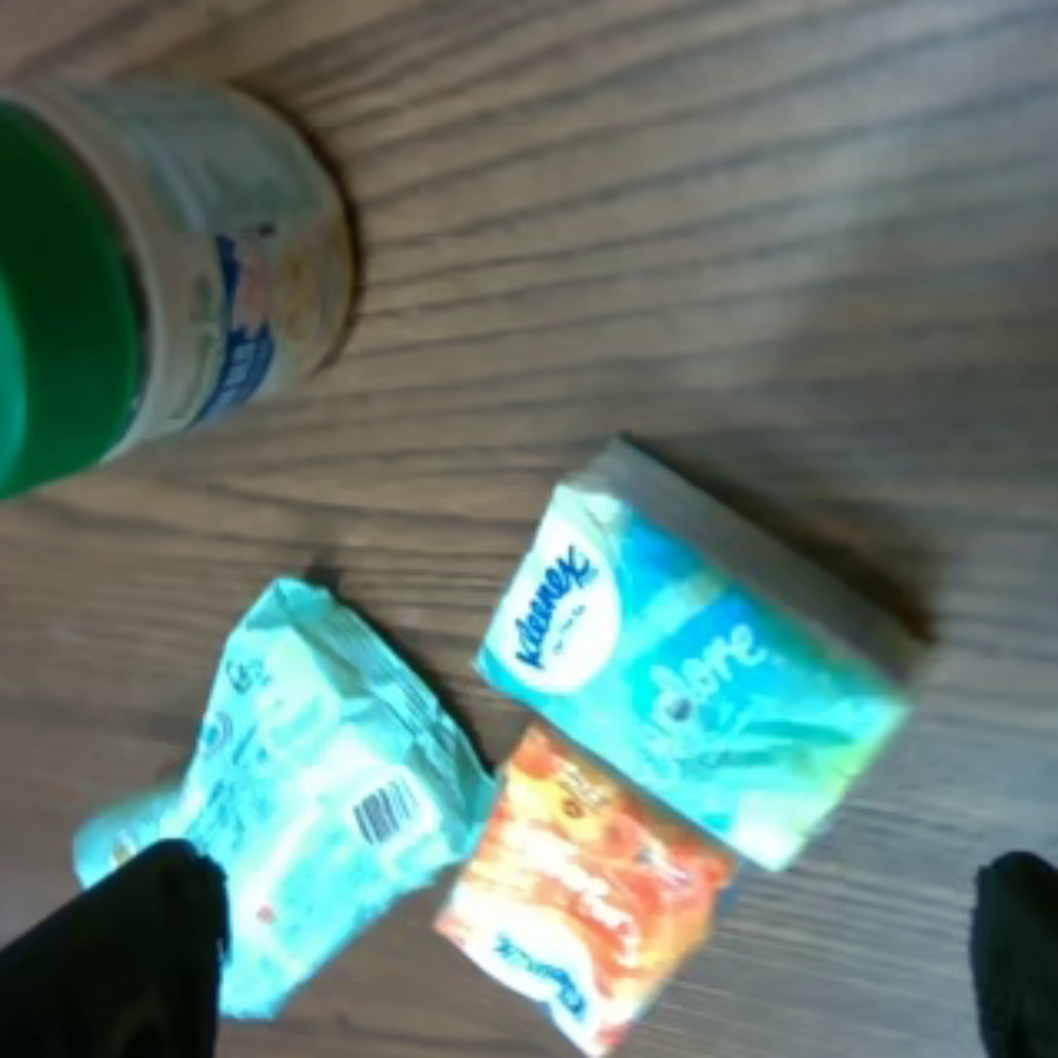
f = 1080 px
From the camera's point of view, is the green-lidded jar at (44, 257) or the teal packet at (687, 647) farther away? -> the teal packet
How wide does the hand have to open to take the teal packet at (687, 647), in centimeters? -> approximately 7.2cm
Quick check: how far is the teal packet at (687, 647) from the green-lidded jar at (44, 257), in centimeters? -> approximately 12.0cm
